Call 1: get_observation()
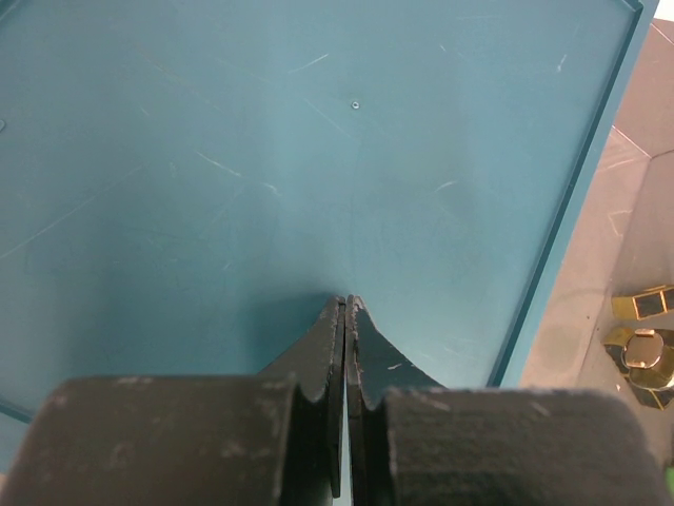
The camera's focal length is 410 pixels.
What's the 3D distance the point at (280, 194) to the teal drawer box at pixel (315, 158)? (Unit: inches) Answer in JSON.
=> {"estimate_in": 0.8}
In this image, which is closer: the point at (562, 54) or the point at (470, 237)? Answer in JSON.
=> {"estimate": "point at (470, 237)"}
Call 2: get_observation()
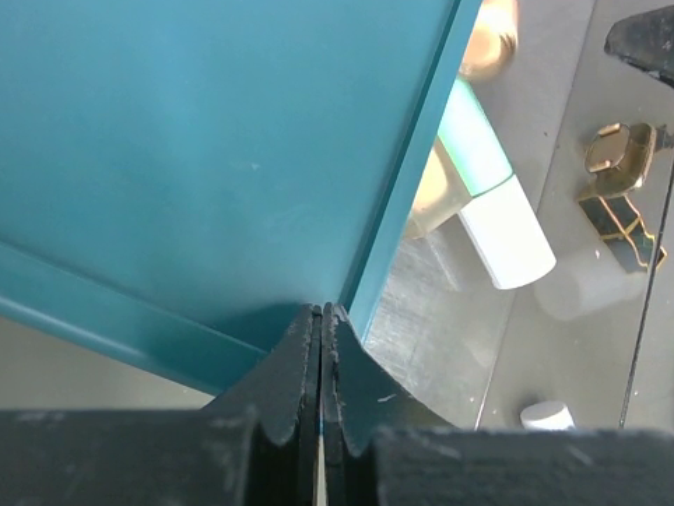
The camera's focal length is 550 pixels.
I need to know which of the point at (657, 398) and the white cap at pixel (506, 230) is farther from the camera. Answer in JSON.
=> {"estimate": "point at (657, 398)"}
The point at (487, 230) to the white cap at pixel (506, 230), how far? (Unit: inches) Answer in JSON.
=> {"estimate_in": 0.3}
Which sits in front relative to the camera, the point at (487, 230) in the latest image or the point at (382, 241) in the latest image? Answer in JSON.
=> {"estimate": "point at (382, 241) in the latest image"}
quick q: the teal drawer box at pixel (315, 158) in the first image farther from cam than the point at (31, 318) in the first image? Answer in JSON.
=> {"estimate": true}
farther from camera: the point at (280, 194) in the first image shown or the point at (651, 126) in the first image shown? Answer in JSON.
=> {"estimate": "point at (651, 126) in the first image shown"}
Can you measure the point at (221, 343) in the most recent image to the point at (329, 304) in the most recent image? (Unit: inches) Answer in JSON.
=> {"estimate_in": 1.2}
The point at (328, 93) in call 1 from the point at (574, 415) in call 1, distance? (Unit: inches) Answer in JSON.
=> {"estimate_in": 6.0}
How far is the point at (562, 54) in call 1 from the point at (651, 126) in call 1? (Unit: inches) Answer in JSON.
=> {"estimate_in": 8.5}
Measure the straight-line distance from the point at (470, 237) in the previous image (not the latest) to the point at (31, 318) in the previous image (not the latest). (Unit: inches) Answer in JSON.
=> {"estimate_in": 6.3}
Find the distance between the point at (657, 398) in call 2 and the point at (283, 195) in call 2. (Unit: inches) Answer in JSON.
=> {"estimate_in": 15.5}
